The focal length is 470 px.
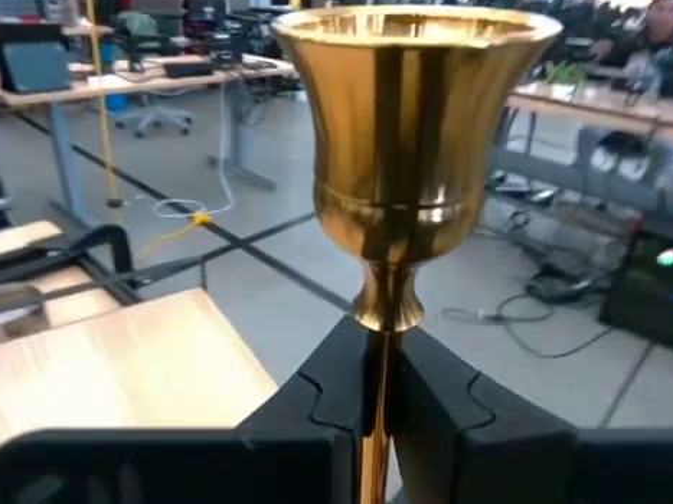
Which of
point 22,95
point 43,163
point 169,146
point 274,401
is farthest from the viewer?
point 169,146

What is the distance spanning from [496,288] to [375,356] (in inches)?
93.67

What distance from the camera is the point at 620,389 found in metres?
1.810

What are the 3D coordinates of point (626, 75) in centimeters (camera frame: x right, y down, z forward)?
(138.4, -84.4, 224.2)

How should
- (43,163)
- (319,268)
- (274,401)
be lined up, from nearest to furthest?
(274,401) < (319,268) < (43,163)

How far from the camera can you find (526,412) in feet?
0.203

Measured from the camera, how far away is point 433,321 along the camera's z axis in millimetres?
2063

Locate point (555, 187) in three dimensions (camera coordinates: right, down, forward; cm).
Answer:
(119.2, -34.9, 255.5)

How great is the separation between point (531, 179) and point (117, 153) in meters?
2.886

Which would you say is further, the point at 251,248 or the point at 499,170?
the point at 499,170

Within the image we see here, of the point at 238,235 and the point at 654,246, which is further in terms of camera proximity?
the point at 238,235

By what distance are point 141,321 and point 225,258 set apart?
1986 mm

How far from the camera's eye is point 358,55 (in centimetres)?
6.4

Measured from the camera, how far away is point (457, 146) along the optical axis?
71mm

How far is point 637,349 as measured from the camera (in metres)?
2.032

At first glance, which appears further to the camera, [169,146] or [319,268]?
[169,146]

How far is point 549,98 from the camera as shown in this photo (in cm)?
215.2

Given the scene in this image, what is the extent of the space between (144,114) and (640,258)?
3.790 m

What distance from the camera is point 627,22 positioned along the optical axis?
2245 mm

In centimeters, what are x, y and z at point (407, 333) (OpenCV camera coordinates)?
(1.4, 1.6, 9.3)

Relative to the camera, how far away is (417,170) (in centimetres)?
7.1

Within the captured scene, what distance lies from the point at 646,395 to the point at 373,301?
7.104 feet

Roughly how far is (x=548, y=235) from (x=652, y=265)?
0.721 metres
